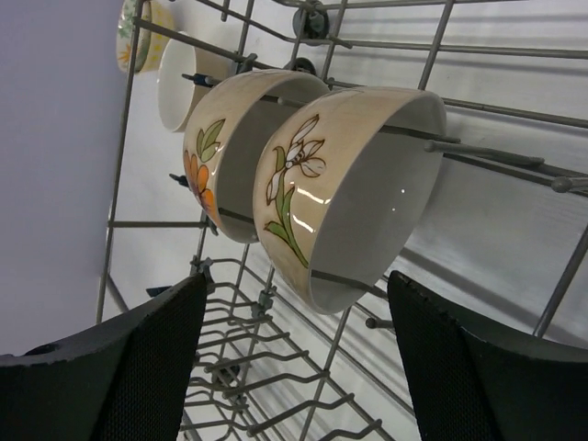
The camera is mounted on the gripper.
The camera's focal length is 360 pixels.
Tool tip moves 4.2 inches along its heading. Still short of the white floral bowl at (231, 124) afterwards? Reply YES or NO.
NO.
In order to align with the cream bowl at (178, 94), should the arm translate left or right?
Left.
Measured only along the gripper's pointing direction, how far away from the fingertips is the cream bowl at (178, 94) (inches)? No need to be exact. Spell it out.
Fourteen inches.
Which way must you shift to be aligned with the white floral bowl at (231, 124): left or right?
Left.
